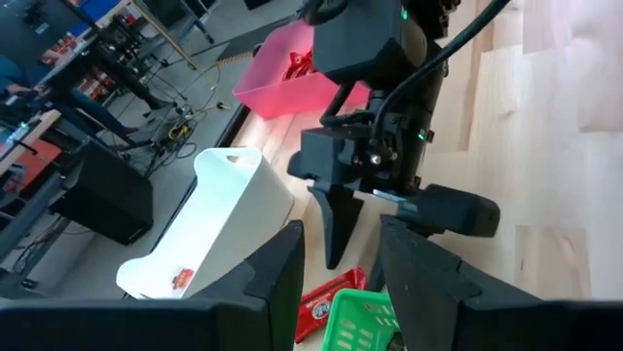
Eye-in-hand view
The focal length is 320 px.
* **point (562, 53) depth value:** 32.6 centimeters
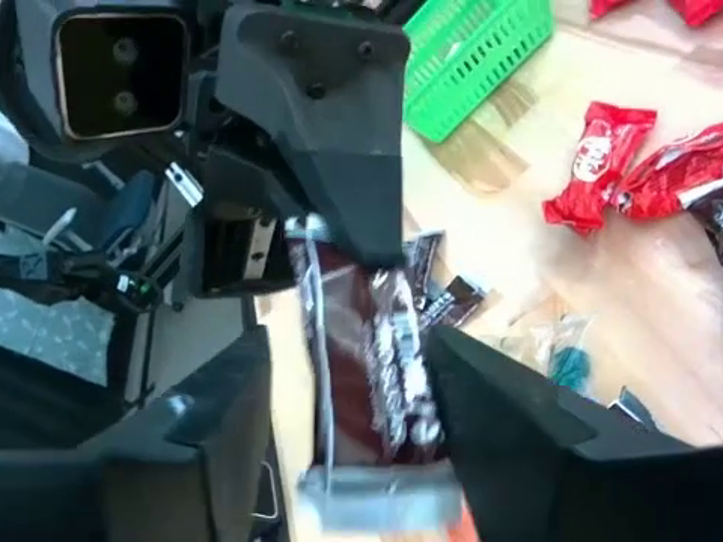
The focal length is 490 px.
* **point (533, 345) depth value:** 27.9 centimeters
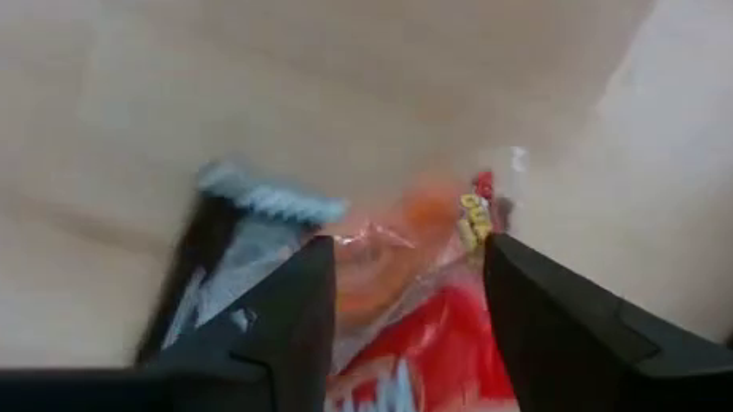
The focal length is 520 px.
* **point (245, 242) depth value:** 12.1 centimeters
